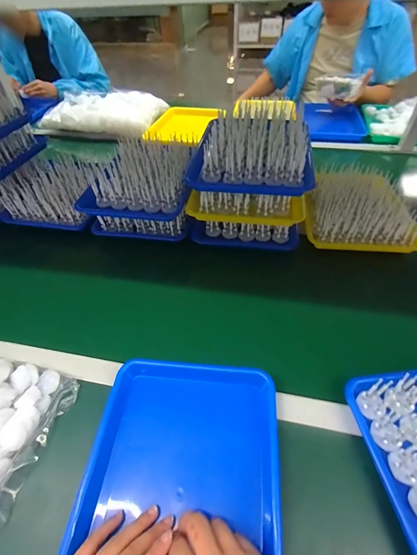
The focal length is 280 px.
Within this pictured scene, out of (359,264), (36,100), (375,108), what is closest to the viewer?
(359,264)

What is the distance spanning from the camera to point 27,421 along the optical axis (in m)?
0.40

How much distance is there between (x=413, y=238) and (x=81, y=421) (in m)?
0.73

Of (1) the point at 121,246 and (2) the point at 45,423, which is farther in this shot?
(1) the point at 121,246

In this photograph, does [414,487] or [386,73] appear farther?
[386,73]

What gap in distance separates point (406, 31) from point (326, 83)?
36.0 centimetres

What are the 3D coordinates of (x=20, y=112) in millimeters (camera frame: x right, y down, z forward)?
(-529, -466, 790)

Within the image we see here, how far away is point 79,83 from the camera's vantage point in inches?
50.92

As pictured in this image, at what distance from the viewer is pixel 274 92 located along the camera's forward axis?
1.49 m

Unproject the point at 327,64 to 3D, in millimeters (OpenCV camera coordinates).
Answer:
(504, -905, 1188)

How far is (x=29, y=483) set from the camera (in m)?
0.38

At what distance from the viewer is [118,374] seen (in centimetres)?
44.2

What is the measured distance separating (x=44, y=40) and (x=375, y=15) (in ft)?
4.64

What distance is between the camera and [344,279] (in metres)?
0.71

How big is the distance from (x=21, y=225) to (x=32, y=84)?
1.00m

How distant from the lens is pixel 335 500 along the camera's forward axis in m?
0.36

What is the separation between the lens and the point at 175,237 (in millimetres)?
670

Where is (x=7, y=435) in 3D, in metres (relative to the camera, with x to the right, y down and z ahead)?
(-0.279, 0.220, 0.390)

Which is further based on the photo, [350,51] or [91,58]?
[91,58]

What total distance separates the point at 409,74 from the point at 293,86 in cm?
46.3

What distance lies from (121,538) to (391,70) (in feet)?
5.44

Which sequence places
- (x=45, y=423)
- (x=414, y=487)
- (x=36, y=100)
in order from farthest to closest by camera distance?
(x=36, y=100)
(x=45, y=423)
(x=414, y=487)

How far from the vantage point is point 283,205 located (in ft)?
1.96
